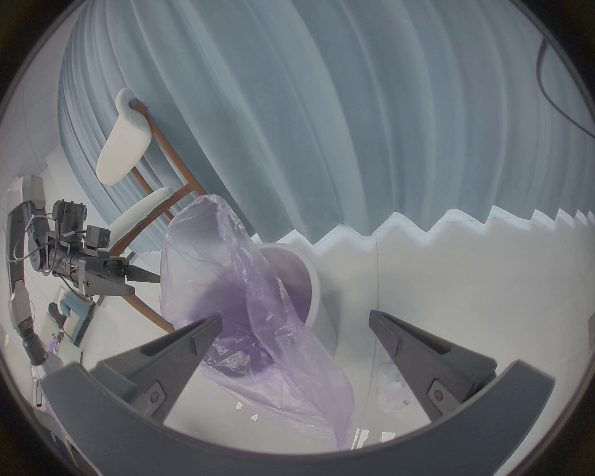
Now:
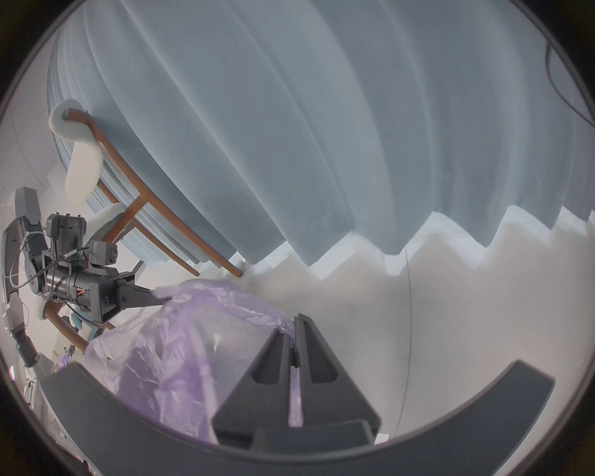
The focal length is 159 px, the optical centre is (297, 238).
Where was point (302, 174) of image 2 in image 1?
[316, 184]
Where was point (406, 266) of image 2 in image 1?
[375, 245]
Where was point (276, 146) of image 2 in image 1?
[304, 167]
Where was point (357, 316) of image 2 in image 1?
[345, 272]
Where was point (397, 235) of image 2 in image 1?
[368, 223]
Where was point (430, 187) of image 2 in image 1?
[391, 196]
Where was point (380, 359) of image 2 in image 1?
[360, 294]
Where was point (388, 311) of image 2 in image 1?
[364, 268]
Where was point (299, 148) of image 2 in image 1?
[316, 169]
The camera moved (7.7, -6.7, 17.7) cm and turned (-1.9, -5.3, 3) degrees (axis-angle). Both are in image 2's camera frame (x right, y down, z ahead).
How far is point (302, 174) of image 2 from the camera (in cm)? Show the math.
Same point in image 1: (316, 184)
Lens distortion: small
Without the rotation = (316, 184) rotated by (1.9, 5.3, -3) degrees = (328, 176)
Shift in x = 328 - 302 = 26 px
Pixels from centre = 328 - 297 = 31 px
Depth = (focal length * move right - pixels from centre * move ahead) / shift = (159 * 7.7 - 31 * 17.7) / 26 = (1224.3 - 548.7) / 26 = 675.6 / 26 = 26.0 cm
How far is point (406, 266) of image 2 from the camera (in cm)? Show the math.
Same point in image 1: (375, 245)
Lens distortion: too large to triangulate
Depth ≈ 27.1 cm
